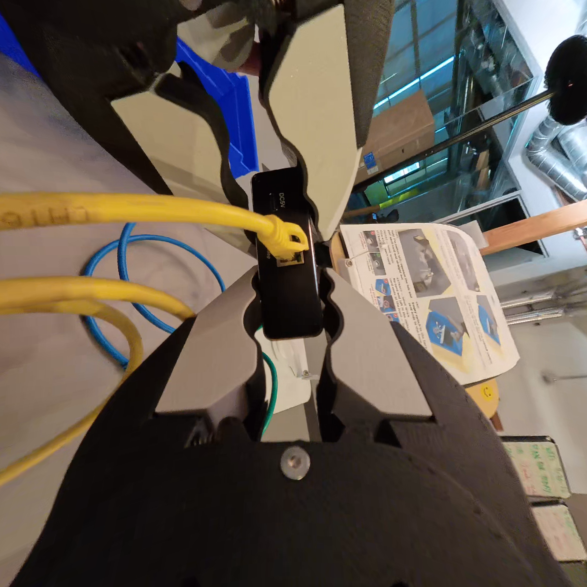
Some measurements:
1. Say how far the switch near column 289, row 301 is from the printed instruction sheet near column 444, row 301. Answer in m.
0.40 m
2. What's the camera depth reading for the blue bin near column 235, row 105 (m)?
0.43 m
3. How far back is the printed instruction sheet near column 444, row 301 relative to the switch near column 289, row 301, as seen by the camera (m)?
0.31 m
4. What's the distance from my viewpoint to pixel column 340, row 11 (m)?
0.06 m
